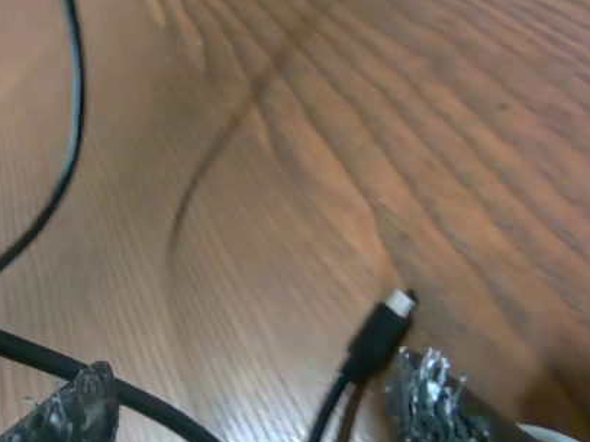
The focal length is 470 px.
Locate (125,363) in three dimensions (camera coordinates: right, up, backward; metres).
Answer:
(-0.069, -0.058, -0.184)

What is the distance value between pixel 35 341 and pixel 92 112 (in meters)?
0.14

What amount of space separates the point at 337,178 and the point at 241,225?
0.04 meters

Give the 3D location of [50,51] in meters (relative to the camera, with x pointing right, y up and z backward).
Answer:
(-0.181, 0.126, -0.332)

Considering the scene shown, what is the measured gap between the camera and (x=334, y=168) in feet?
0.61

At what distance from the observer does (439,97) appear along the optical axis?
0.603ft

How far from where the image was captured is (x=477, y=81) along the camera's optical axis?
18.1 centimetres

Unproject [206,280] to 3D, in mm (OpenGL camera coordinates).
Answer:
(-36, -24, -187)

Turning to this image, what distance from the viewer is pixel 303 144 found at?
0.653 ft

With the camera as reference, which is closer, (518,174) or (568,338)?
(568,338)

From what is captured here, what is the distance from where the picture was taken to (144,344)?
0.18 m

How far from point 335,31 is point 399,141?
73 mm

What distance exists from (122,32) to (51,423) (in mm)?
293

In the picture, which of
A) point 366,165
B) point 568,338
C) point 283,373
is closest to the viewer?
point 568,338

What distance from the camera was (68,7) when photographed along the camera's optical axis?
34.4 centimetres

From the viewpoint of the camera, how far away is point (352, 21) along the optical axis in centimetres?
22.0

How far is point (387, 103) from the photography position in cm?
19.2

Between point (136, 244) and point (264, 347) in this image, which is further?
point (136, 244)

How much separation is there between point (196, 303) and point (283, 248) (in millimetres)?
41

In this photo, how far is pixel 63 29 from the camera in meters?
0.34

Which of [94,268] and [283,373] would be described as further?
[94,268]

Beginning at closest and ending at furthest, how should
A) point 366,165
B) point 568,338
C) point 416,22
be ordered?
point 568,338 → point 366,165 → point 416,22

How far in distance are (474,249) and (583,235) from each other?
0.094 ft
